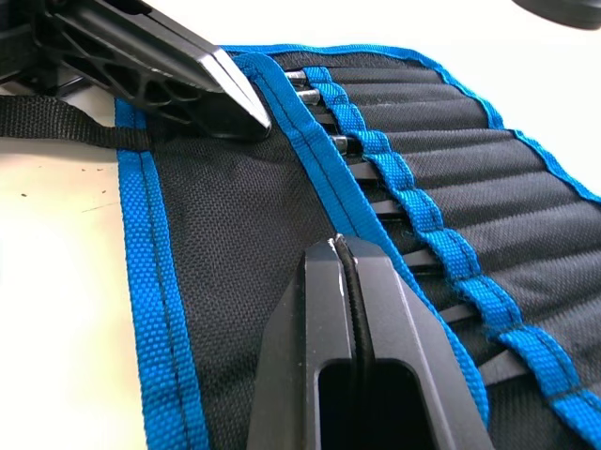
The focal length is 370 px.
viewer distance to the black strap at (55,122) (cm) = 11.8
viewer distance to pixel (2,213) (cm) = 10.8
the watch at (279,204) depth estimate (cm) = Can't see any watch
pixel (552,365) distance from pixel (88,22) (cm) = 15.8
